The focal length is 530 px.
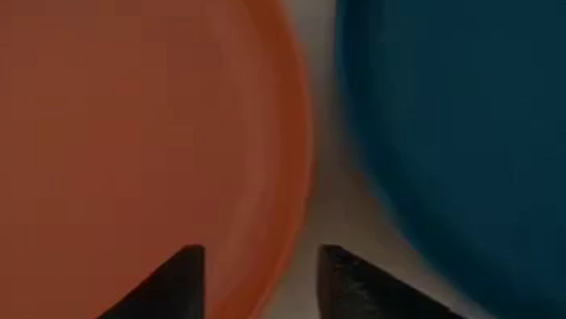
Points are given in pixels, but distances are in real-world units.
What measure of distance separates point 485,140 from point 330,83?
0.053 metres

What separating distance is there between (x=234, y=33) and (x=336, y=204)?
0.224 feet

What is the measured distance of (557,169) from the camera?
0.556ft

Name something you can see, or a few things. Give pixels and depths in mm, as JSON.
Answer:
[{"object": "dark teal plate", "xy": [544, 97], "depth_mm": 173}, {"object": "orange plate", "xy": [25, 114], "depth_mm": 187}]

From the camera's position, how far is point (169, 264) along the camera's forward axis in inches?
3.62

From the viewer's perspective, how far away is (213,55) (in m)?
0.183

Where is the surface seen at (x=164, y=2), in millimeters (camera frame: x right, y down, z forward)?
(-42, -56, 185)

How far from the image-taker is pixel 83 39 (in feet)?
0.615

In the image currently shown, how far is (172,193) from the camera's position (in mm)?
180

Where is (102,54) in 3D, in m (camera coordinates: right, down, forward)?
(-0.066, -0.038, 0.187)

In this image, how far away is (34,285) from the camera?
0.181m

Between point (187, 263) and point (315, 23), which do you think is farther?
point (315, 23)

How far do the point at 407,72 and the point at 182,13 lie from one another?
79mm

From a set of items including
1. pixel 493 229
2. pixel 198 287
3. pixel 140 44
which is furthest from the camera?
pixel 140 44

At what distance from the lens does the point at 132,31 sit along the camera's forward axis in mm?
186

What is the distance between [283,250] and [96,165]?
76 millimetres

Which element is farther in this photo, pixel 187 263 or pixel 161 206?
pixel 161 206

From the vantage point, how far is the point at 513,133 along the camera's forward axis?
172 mm
